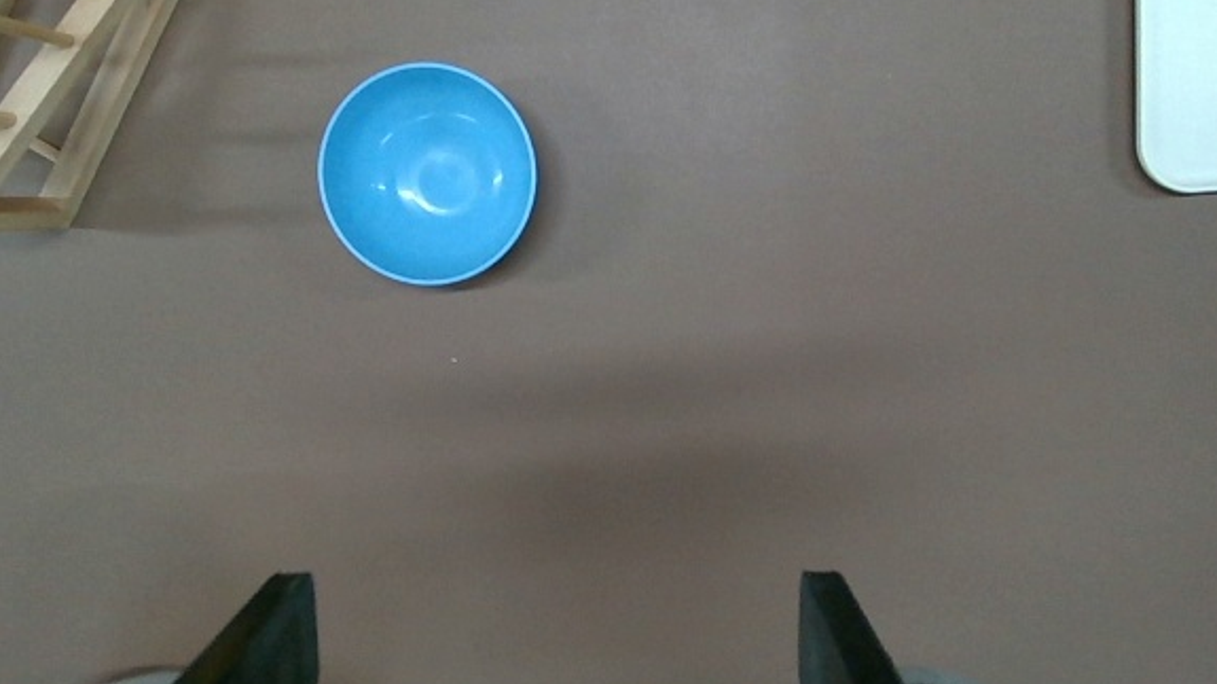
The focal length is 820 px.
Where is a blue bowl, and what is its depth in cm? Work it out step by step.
Pixel: (428, 172)
Endpoints: (428, 62), (428, 286)
Span in the image = 286 − 62 = 224 px
True span ≈ 13.9 cm
Distance = focal length × true span / span in the image = 820 × 13.9 / 224 = 50.9 cm
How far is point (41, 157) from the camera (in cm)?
56.2
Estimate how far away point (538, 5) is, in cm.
54.1
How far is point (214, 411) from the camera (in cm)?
58.0
